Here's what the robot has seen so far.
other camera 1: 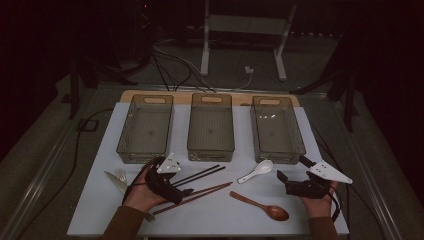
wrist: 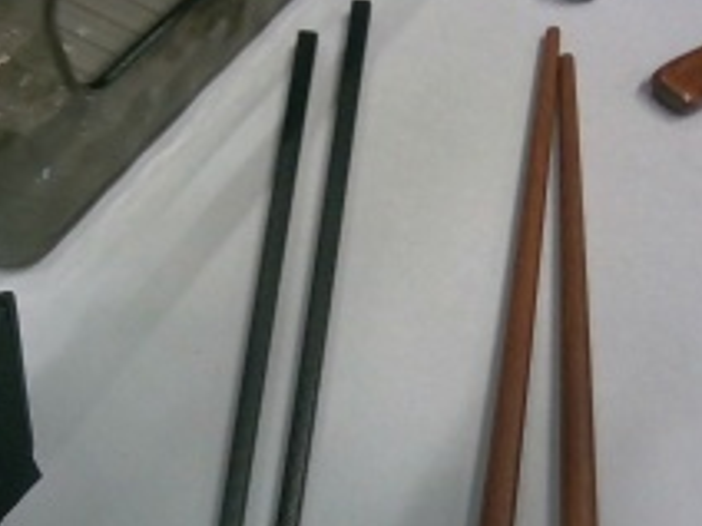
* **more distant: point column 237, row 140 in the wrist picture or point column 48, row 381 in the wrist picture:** point column 237, row 140 in the wrist picture
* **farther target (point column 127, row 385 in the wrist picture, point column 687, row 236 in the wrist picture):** point column 687, row 236 in the wrist picture
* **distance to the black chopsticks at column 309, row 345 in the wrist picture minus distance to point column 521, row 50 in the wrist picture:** -5.7cm
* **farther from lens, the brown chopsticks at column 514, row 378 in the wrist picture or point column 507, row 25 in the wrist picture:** point column 507, row 25 in the wrist picture
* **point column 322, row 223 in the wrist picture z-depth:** 18.2cm
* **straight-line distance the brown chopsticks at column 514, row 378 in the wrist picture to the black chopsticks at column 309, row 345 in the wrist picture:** 4.7cm
